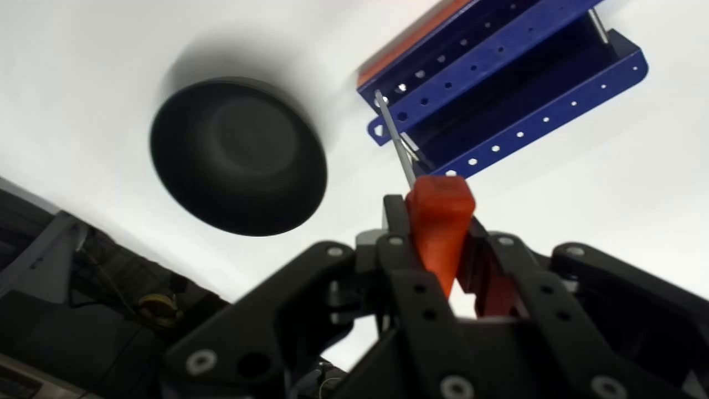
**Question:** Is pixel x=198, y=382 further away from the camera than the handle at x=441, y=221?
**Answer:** No.

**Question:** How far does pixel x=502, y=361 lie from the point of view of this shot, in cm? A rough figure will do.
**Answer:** It's 8 centimetres away.

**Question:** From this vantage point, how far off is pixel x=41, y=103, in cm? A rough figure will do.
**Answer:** Estimated at 44 centimetres.

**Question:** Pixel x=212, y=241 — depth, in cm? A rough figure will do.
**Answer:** Looks like 55 centimetres.

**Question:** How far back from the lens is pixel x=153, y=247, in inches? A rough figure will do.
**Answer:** It's roughly 22 inches from the lens.

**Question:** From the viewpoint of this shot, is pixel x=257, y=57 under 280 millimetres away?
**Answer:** No.

